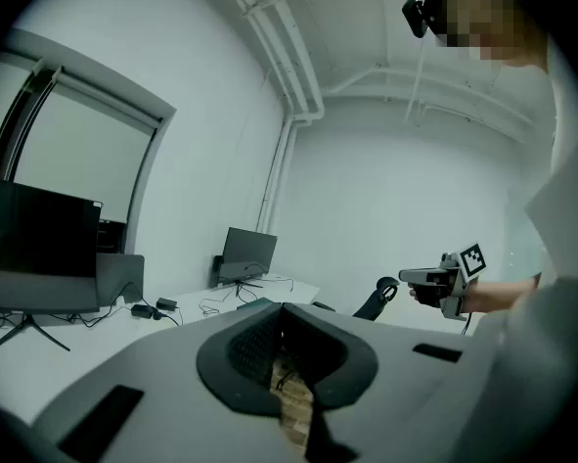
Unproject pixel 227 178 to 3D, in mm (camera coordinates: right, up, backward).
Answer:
(-470, 408, -1045)

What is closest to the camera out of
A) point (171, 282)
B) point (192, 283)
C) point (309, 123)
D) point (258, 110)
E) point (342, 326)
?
point (342, 326)

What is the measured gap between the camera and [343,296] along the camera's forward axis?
1.558m

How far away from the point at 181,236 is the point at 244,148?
0.872 meters

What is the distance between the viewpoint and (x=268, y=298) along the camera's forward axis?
1.054 meters

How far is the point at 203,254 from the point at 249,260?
342mm

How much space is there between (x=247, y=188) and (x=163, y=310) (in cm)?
111.3

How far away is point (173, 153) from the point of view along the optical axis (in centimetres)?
61.1

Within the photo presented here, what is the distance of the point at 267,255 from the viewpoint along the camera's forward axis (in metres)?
1.311

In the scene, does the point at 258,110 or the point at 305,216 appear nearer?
the point at 258,110

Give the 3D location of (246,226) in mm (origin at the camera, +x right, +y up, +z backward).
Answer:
(-402, 48, -1378)

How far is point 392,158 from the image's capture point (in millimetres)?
1547

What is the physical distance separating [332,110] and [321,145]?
726mm

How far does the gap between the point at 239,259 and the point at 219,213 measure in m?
0.378

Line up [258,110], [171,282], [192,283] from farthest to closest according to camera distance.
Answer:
[258,110]
[192,283]
[171,282]

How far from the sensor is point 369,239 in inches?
61.02

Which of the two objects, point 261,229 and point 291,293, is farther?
point 261,229

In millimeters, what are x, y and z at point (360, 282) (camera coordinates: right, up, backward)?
(803, -567, -1526)

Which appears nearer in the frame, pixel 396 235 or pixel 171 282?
pixel 171 282

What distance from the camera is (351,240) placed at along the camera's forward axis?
1.603 metres

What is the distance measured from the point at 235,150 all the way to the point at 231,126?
187 millimetres

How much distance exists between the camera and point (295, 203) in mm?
1829

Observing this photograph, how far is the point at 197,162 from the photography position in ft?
2.563
